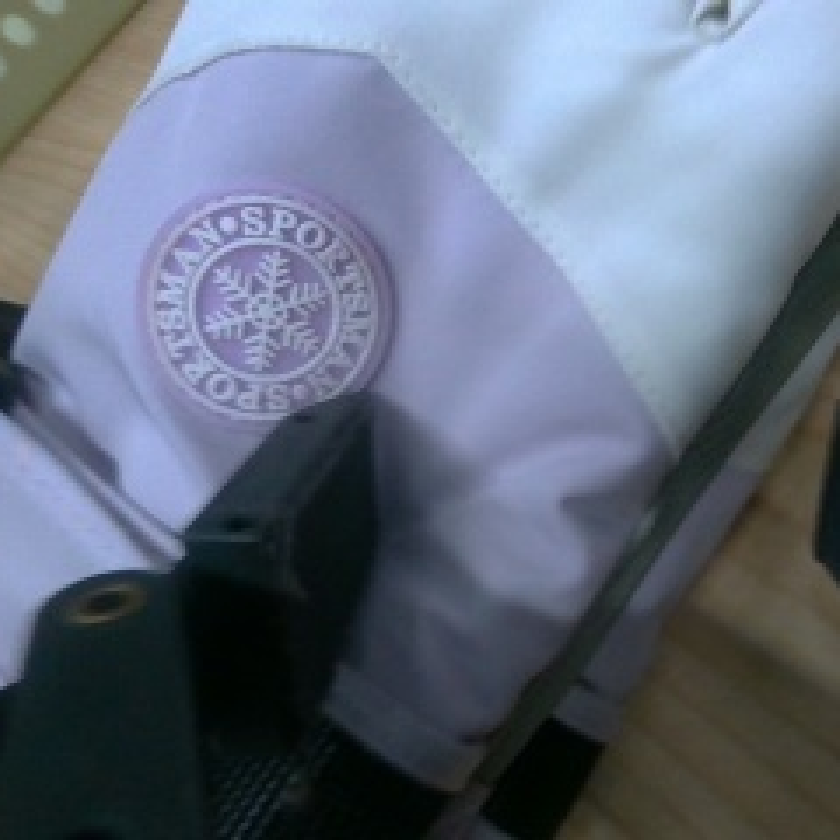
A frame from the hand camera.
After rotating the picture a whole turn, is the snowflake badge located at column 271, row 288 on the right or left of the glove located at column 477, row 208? left
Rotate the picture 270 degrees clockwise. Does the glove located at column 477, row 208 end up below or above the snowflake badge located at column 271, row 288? above
